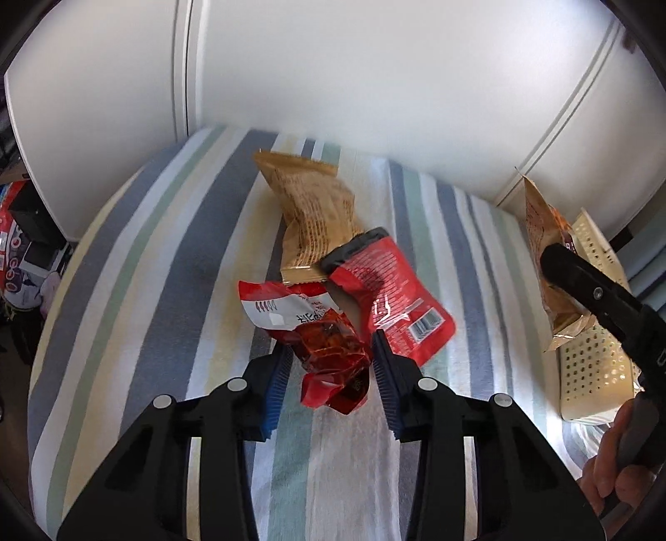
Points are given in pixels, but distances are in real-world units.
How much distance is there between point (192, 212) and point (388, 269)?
0.146 metres

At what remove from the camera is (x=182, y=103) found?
20.3cm

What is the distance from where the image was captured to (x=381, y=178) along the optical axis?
24.8 cm

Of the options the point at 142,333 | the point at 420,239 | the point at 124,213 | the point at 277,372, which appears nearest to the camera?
the point at 277,372

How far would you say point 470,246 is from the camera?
0.780 ft

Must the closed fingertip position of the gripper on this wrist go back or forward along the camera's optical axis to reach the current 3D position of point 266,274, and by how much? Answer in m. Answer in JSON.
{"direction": "forward", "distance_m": 0.030}

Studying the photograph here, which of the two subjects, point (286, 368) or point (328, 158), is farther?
point (328, 158)

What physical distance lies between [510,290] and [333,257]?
0.683 ft

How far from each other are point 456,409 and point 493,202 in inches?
14.23

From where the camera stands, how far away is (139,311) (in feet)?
0.405

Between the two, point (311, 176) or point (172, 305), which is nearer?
point (172, 305)

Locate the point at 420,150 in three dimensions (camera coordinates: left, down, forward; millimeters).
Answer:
(-107, -146, 264)

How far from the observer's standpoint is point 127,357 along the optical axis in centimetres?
10.7

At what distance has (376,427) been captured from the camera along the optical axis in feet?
0.421

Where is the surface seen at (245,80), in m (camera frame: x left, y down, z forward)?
(0.085, -0.197, 0.196)

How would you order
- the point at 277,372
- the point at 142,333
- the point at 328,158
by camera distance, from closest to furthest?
1. the point at 277,372
2. the point at 142,333
3. the point at 328,158

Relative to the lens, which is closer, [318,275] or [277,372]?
[277,372]

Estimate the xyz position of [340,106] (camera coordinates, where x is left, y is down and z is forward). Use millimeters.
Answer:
(-12, -174, 226)

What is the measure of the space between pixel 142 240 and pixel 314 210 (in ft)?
0.410

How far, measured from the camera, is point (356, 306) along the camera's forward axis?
0.522 feet

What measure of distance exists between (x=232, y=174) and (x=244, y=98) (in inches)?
3.91

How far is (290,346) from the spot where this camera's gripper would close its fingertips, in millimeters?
32

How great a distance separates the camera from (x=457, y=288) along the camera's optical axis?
202mm

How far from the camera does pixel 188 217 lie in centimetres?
16.7

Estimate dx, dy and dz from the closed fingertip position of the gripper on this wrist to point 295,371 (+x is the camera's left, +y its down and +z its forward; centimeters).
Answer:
(1.8, 1.9, 0.4)

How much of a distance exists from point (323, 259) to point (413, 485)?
0.151 meters

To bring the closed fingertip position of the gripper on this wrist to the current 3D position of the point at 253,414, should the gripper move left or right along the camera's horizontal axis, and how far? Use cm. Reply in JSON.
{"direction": "left", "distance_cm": 2.2}
